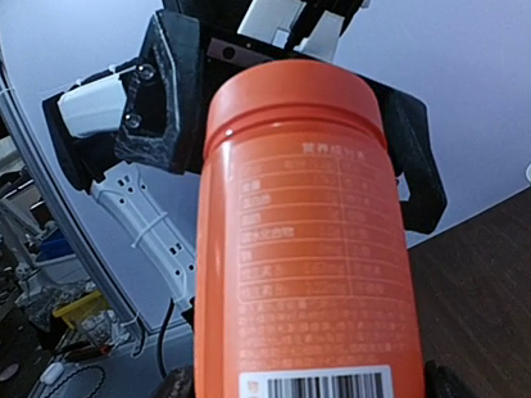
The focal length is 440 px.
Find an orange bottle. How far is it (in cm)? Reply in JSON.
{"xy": [309, 353], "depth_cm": 7.0}
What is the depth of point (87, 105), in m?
0.401
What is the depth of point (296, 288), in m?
0.076
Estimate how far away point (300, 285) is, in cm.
7.6
